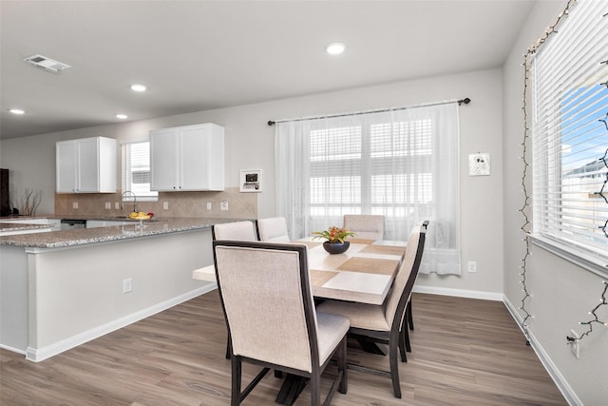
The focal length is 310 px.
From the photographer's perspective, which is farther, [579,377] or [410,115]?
[410,115]

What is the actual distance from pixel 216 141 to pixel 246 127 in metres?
0.46

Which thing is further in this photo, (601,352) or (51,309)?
(51,309)

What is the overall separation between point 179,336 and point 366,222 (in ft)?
6.48

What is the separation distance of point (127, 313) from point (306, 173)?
2.37m

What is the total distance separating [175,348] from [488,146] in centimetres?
341

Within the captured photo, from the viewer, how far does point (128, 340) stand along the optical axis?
7.99 ft

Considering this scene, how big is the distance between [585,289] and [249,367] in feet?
6.22

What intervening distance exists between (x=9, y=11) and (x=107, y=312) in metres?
2.30

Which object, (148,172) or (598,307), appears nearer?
(598,307)

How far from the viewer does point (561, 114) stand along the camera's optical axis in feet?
5.90

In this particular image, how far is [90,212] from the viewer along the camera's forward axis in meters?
5.59

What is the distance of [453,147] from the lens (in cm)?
329

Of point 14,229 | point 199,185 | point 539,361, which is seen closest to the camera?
point 539,361

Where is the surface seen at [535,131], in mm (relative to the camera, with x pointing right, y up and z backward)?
(1662, 512, -2252)

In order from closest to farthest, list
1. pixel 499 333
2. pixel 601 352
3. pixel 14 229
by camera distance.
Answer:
pixel 601 352
pixel 499 333
pixel 14 229

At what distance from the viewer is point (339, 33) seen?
2504mm

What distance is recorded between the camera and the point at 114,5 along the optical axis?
210cm

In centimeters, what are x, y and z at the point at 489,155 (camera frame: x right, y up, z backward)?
(191, 49, -322)

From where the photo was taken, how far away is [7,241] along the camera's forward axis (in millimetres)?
2156

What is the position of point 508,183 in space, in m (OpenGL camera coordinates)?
(1.94, 0.18, -2.97)

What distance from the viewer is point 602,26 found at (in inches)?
53.9

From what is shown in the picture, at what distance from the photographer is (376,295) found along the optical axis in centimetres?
131
